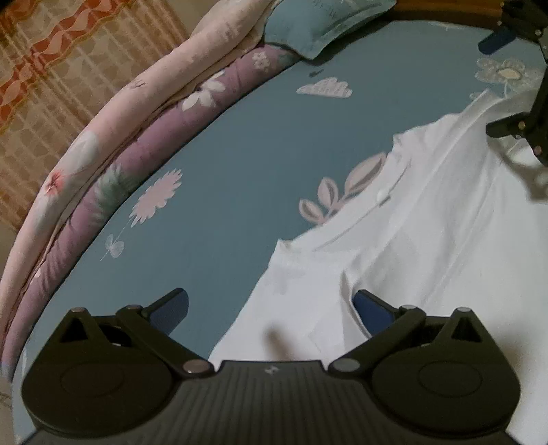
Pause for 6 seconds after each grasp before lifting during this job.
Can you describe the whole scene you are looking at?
A crumpled white cloth lies on a blue-green surface printed with pale flowers, with a pink floral border on the left and a blue-green cushion at the top. Black gripper parts fill the bottom of the view, and another black mechanical part reaches in at the upper right, touching the cloth.
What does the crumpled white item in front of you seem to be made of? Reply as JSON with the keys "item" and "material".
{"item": "crumpled white item", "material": "fabric"}
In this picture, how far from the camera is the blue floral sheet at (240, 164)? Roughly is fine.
38 centimetres.
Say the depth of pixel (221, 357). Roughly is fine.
20 centimetres.
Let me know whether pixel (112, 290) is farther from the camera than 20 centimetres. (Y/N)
Y.
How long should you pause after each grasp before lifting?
I should pause for 6 seconds after each grasp.
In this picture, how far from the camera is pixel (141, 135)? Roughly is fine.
54 centimetres.
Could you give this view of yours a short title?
Handling white cloth on floral bedding
